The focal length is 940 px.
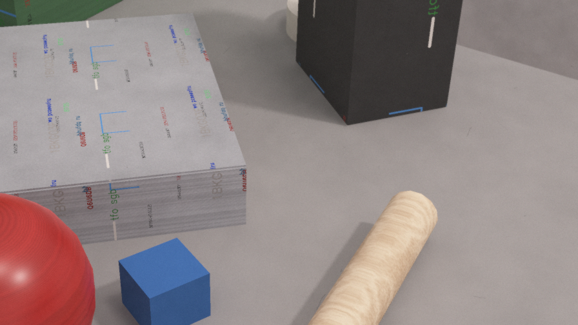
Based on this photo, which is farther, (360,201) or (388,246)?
(360,201)

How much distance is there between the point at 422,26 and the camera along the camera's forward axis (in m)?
0.520

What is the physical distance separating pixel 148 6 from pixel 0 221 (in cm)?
34.8

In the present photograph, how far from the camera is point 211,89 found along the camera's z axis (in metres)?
0.500

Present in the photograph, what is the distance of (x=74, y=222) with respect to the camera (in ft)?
1.434

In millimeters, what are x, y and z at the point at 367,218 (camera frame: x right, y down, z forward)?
(39, 28, 470)

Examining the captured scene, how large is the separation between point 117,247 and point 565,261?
214 millimetres

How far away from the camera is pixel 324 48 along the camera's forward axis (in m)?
0.551

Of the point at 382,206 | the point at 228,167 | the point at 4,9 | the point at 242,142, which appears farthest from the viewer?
the point at 4,9

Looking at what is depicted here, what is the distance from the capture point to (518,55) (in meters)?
1.000

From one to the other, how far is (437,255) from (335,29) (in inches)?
5.99

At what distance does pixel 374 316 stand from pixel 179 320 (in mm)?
83

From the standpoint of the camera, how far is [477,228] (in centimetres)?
46.6

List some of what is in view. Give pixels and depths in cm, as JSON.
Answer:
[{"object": "block", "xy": [165, 285], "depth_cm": 38.8}]

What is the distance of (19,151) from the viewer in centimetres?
44.6

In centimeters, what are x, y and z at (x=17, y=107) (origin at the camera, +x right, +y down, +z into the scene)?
(-13.9, -2.8, 47.8)

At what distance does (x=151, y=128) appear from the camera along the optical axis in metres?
0.466

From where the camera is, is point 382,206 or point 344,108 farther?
point 344,108
